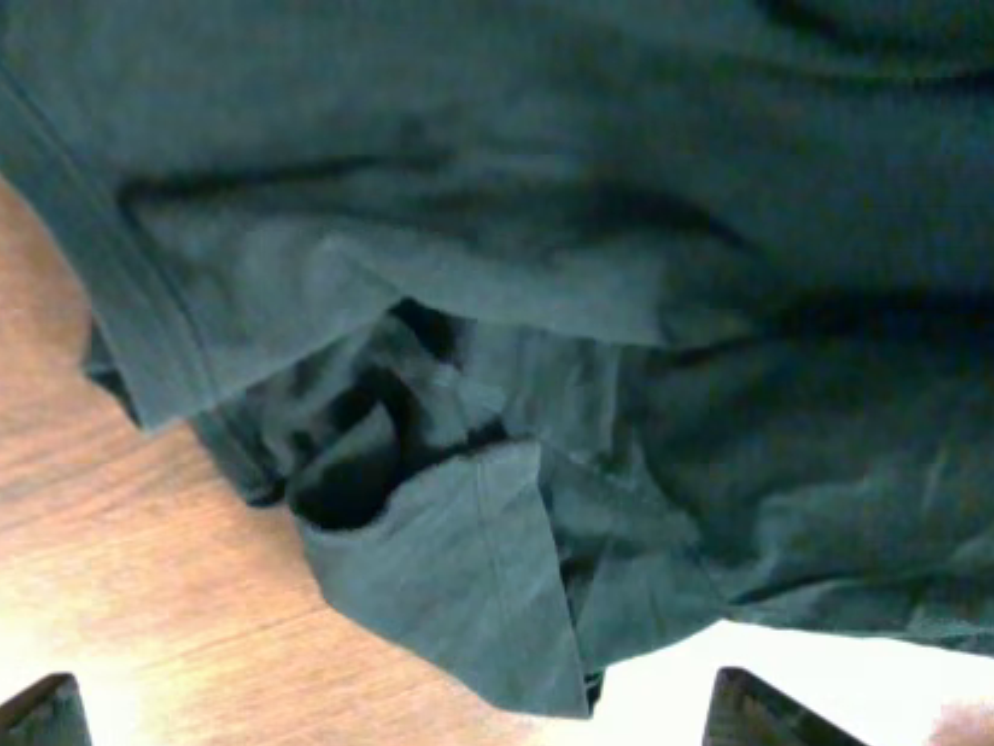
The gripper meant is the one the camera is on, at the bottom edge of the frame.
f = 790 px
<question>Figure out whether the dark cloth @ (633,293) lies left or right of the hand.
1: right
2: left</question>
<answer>1</answer>
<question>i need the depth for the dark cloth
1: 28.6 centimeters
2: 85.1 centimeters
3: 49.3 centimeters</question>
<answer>1</answer>
